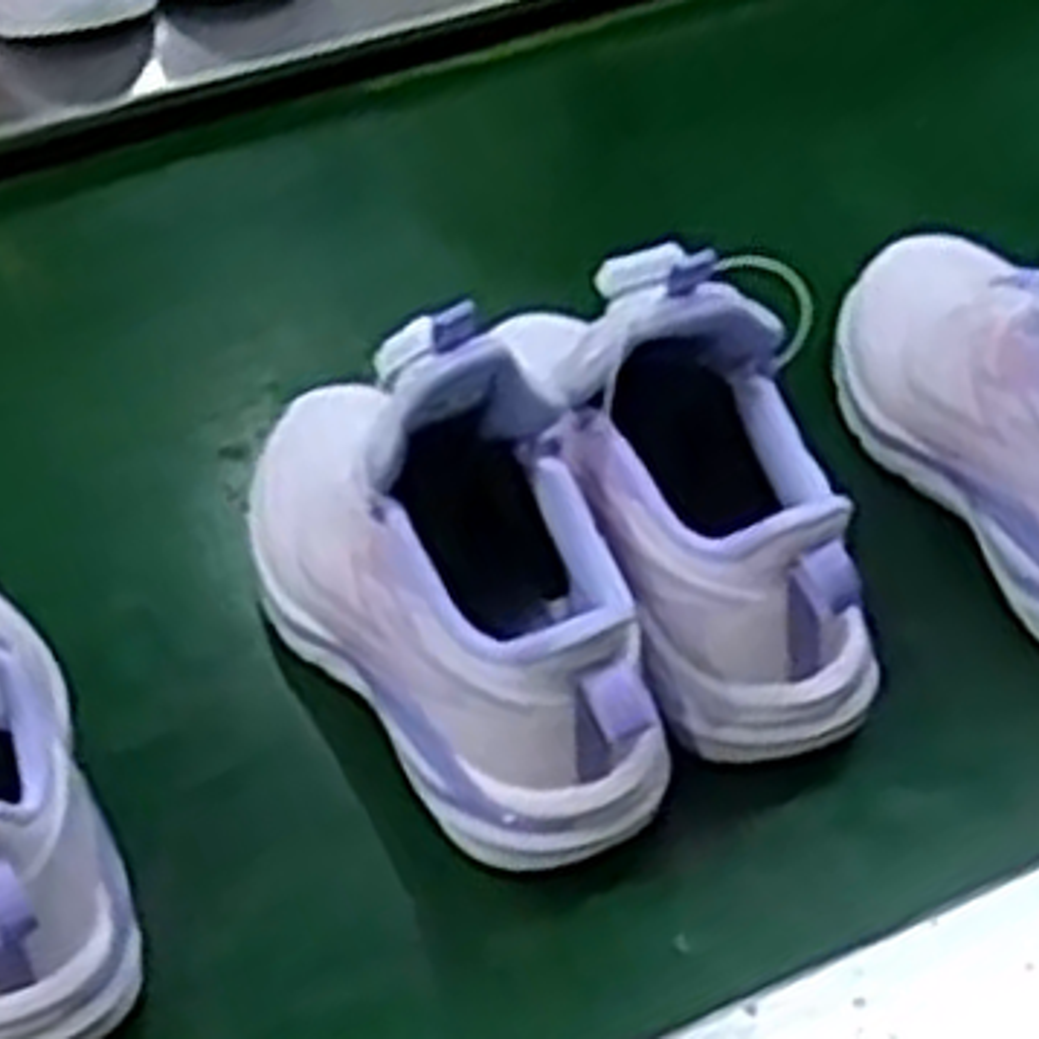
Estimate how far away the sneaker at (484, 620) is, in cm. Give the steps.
Edge pixels: (389, 337), (590, 859)
Actual span parallel to the image plane ≈ 17.8 cm
Apparent span = √((590 − 389)² + (859 − 337)²) = 559 px
Focal length ≈ 1920 px
Depth = focal length × actual span / apparent span = 1920 × 17.8 / 559 = 61.1 cm
